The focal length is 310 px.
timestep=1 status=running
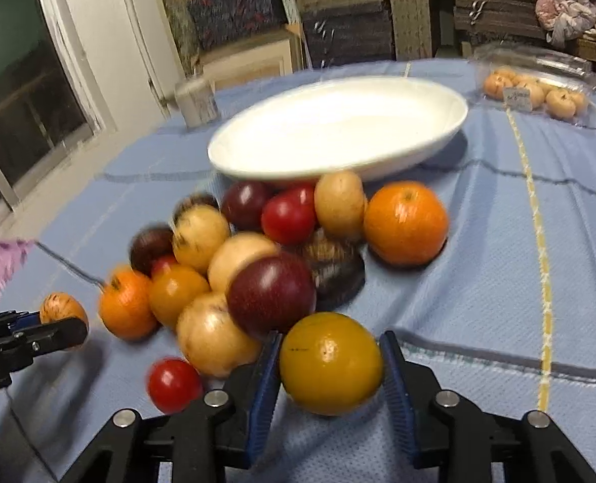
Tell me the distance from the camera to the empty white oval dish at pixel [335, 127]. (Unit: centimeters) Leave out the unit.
33.2
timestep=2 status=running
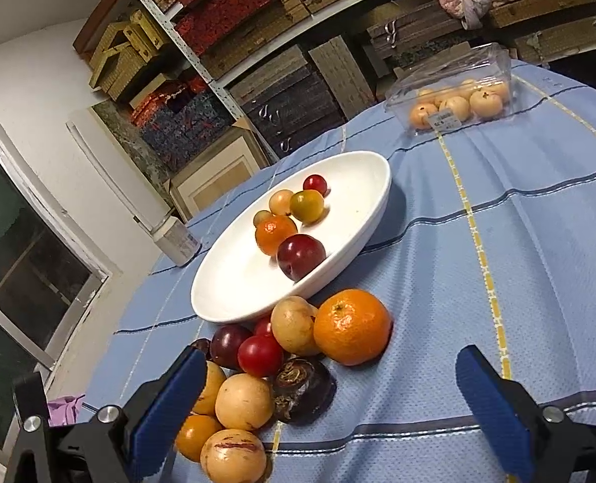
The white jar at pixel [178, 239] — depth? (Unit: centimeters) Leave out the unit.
55.3
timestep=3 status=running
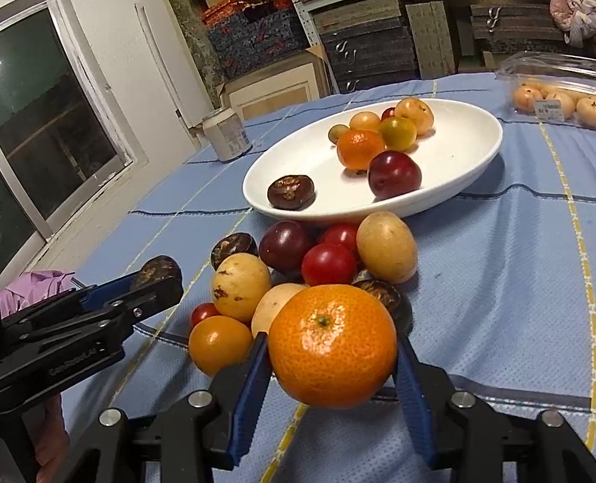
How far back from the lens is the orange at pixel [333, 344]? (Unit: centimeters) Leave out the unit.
9.8
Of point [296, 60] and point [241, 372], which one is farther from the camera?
point [296, 60]
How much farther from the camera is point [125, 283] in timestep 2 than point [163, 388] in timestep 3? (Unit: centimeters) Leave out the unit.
121.1
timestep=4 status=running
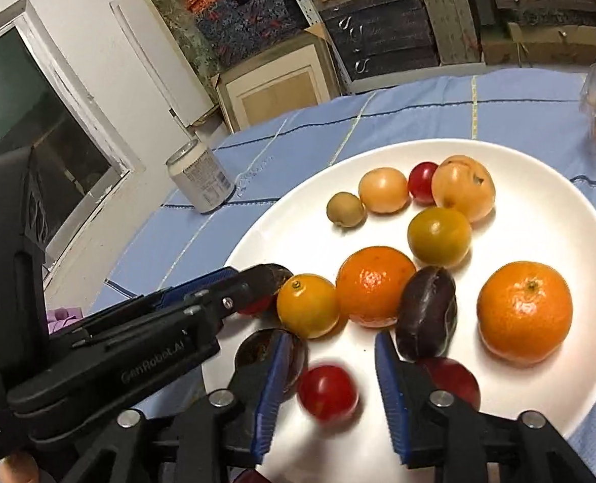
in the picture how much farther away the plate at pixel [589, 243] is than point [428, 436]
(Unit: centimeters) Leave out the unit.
5.3
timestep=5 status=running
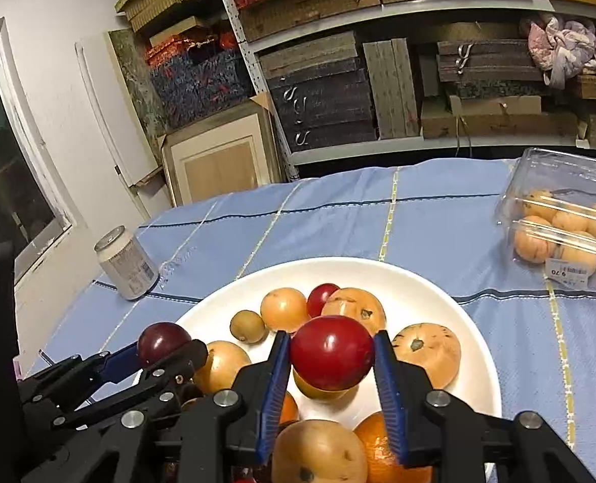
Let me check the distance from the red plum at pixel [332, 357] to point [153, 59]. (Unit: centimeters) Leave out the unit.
174.2
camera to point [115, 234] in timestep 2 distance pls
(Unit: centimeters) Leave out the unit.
141.9
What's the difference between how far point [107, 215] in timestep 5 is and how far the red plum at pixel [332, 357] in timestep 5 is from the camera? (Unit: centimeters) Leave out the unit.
115.7
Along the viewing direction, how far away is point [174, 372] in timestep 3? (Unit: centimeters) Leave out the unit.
20.0
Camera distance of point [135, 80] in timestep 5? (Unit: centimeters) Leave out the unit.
128.6
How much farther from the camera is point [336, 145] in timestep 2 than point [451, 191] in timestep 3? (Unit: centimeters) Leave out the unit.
35.2
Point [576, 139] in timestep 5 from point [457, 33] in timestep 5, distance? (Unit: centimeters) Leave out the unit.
58.3
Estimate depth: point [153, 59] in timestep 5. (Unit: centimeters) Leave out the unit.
129.7
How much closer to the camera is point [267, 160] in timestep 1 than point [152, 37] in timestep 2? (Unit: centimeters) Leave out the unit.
92.7
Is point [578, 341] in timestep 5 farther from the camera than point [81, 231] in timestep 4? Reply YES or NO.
NO.
